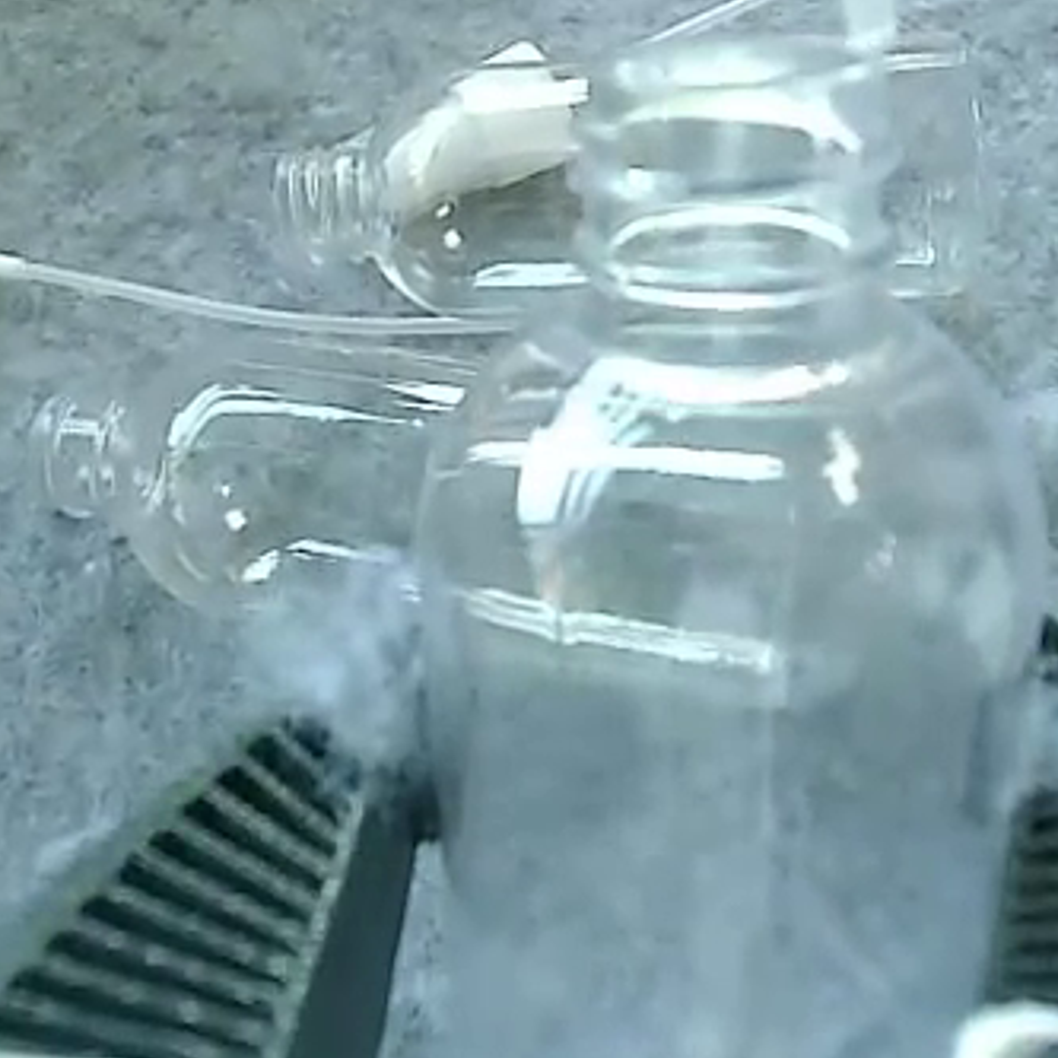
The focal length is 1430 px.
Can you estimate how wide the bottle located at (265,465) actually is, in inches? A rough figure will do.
2 inches

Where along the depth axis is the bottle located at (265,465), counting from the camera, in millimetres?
230 millimetres, roughly.

